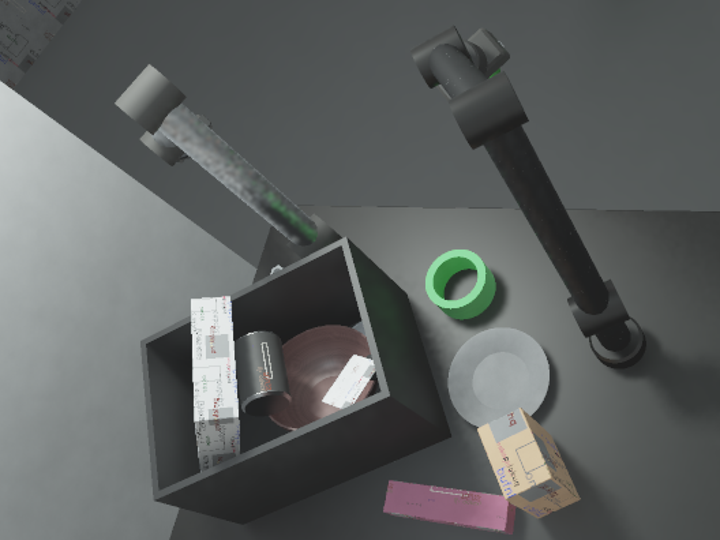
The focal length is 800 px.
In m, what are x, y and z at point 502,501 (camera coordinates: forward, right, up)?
(1.100, 0.194, -0.315)

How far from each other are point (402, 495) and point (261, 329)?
352 mm

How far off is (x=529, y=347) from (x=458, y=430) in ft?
0.538

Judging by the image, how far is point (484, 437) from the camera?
1.031m

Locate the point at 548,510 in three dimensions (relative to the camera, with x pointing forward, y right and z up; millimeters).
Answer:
(1085, 254, -324)

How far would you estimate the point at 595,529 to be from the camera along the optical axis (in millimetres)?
1064

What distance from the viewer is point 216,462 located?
116.7cm

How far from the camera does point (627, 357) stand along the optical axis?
1102mm

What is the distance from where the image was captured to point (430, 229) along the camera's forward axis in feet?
4.533

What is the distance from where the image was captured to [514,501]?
1.003 meters

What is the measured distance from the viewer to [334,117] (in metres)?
2.778

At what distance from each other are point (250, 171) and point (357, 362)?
326 millimetres

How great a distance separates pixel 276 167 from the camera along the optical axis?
2.811 meters

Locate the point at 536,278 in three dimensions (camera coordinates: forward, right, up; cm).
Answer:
(125.1, 27.6, -1.4)

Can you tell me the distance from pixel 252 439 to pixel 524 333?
497mm

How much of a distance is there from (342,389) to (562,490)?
0.333 meters

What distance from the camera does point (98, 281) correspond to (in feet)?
5.276
